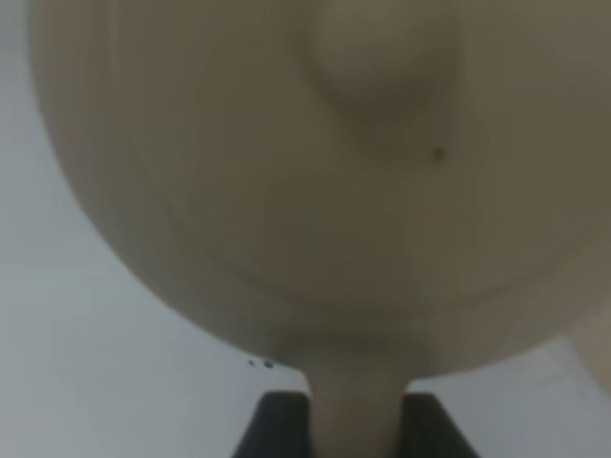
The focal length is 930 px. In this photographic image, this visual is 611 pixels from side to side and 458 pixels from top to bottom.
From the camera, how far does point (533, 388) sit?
0.273 metres

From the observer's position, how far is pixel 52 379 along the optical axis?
0.946 ft

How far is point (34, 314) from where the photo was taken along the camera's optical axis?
0.906ft

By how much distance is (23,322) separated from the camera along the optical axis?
0.913ft

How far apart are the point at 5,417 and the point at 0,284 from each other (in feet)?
0.170

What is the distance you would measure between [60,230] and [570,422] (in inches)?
6.17

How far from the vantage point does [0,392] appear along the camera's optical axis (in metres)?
0.295

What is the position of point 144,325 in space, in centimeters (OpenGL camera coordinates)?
(-4.6, -2.8, -27.1)

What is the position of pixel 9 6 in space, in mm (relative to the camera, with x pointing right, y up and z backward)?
(-69, 52, -217)

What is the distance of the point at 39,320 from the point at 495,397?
0.136 meters

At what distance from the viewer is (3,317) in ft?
0.915

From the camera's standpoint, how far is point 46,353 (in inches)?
11.15

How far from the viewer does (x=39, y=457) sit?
0.307 metres

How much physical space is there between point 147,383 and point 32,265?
0.165ft

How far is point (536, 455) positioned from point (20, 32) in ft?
0.637

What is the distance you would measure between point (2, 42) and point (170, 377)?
112 millimetres

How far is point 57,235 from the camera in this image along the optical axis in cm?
25.7

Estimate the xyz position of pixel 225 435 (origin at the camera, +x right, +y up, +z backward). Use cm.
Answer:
(-2.5, -6.4, -29.3)
